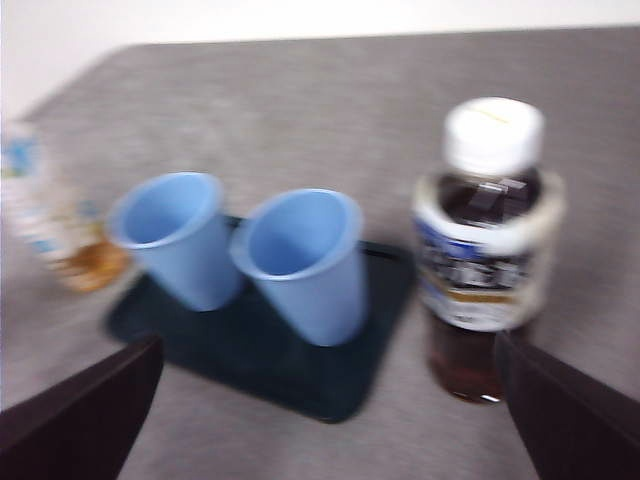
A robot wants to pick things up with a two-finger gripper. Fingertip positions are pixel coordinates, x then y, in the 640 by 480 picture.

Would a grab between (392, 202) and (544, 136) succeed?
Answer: Yes

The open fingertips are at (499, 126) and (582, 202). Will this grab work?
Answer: Yes

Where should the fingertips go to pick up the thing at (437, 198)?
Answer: [[413, 200], [541, 147]]

